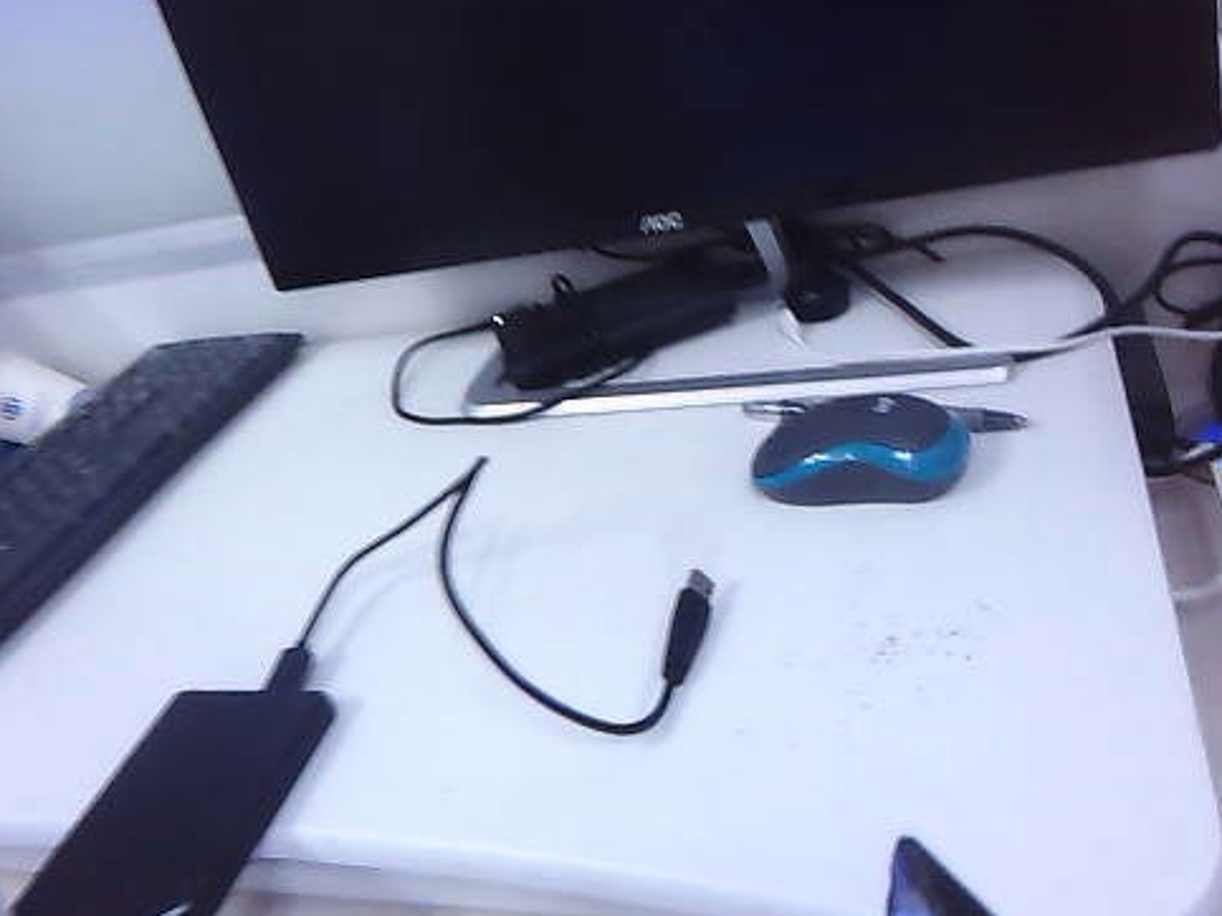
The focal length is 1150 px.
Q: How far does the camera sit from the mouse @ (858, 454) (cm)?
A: around 50.2 cm
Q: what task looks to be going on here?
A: No clear task is visible, just a desk with computer gear lying on it.
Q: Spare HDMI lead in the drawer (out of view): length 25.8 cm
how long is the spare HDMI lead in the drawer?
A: The spare HDMI lead is 25.8 cm long.
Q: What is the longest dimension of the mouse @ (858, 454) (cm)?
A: around 9.5 cm
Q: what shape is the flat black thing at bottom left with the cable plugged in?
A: It's a flat rectangle.
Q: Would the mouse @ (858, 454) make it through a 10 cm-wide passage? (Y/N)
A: Y
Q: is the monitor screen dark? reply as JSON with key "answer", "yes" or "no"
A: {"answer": "yes"}
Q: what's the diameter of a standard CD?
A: 12 cm
